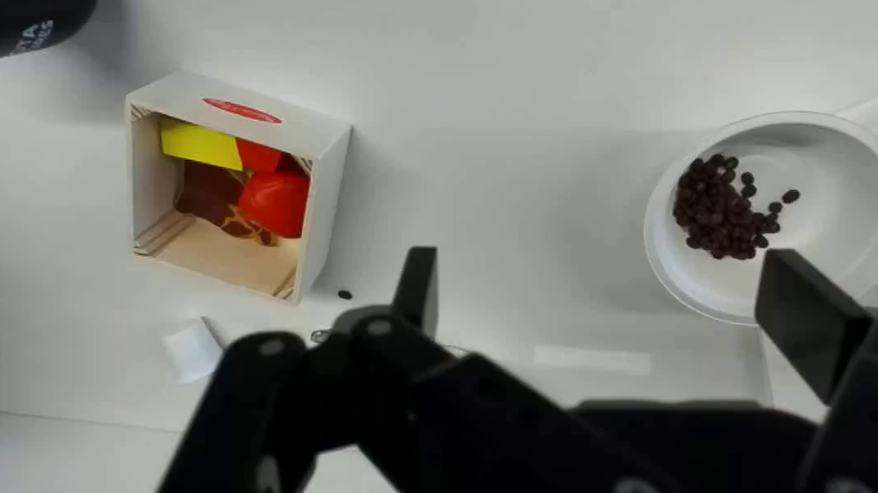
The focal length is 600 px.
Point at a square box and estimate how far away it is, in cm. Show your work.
Location: (176, 238)
Edge pixels: (197, 272), (252, 92)
Size in the image = sqrt((252 - 197)**2 + (272 - 92)**2) = 188 px
Physical size ~ 14.4 cm
Distance from the camera = focal length * physical size / size in the image = 600 * 14.4 / 188 = 46.0 cm
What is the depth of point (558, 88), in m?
0.404
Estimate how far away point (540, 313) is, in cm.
49.6
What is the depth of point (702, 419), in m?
0.093
